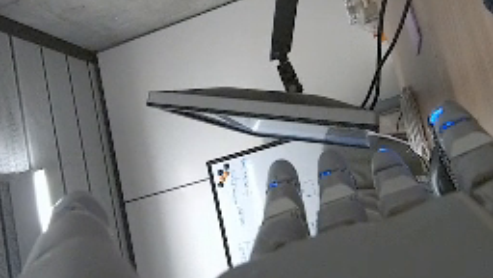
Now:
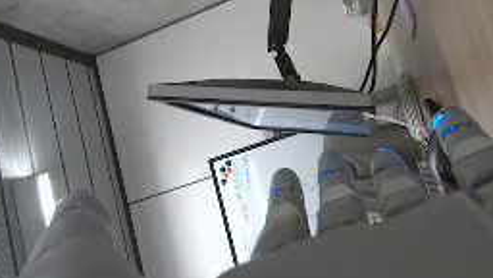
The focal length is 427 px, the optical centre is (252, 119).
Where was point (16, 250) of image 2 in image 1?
[10, 248]
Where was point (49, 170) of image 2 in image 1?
[46, 168]
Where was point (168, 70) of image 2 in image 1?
[169, 70]
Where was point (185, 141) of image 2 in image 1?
[184, 142]
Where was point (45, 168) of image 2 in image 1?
[42, 165]
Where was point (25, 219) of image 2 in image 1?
[21, 217]
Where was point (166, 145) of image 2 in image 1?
[165, 145]
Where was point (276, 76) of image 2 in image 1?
[278, 86]
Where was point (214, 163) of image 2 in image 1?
[212, 165]
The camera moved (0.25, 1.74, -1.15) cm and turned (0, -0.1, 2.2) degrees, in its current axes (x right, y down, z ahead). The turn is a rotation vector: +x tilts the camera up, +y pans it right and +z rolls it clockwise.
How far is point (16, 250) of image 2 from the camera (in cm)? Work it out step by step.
In image 1: (10, 248)
Lens distortion: small, but non-square pixels can throw off triangulation
Depth by eye ≈ 170.9 cm
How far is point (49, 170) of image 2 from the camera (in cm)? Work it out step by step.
In image 1: (46, 168)
Lens distortion: small
Without the rotation = (46, 168) rotated by (0, 0.1, -2.2) degrees = (49, 176)
Disparity in y = 176 - 170 = 6 px, too small to triangulate
Depth by eye ≈ 200.2 cm
